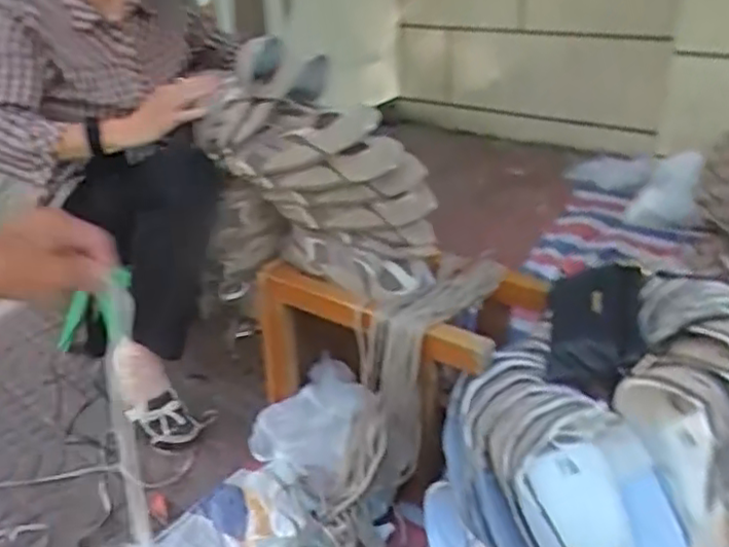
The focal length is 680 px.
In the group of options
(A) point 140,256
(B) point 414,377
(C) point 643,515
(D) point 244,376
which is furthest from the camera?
(D) point 244,376

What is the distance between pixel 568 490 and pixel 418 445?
0.233 metres

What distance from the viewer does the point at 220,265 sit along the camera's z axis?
1.077m

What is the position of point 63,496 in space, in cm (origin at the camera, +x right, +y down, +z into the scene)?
(-46.7, 34.5, 103.7)

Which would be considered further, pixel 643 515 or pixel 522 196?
pixel 522 196

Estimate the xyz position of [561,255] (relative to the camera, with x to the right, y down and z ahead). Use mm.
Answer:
(462, -42, 1635)

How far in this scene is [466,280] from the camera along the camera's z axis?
980 millimetres

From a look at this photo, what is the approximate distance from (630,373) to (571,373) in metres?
0.068

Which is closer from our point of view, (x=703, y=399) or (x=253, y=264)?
(x=703, y=399)

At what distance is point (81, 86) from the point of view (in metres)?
1.013

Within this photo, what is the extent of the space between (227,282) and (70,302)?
41.8 centimetres

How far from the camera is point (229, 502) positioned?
3.378 ft

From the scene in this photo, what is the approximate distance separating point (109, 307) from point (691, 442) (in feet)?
3.276

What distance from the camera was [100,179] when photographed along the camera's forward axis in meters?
1.053

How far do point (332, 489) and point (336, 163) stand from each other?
1.490 feet

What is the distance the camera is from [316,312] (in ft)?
3.200

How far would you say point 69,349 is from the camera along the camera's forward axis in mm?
1323

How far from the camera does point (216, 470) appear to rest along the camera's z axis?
42.99 inches

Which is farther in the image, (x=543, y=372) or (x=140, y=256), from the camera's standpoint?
(x=140, y=256)

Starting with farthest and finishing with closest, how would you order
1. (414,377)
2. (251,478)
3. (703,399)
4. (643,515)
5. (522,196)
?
(522,196) → (251,478) → (414,377) → (643,515) → (703,399)

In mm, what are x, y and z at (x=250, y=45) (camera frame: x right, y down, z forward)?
(-147, -293, 874)

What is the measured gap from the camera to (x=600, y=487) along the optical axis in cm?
79.3

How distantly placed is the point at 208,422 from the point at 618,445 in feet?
2.229
